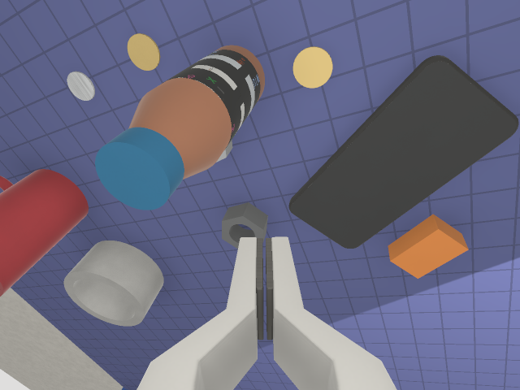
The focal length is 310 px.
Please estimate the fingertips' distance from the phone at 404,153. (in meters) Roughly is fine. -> 0.15 meters.
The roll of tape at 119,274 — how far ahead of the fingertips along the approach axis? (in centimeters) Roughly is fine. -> 16 centimeters.
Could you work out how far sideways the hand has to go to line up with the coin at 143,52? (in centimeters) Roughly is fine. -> Left: 9 centimeters.
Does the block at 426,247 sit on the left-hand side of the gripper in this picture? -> No.
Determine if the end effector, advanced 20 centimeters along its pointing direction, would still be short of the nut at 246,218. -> No.
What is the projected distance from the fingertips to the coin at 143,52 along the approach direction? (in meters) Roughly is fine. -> 0.16 meters.
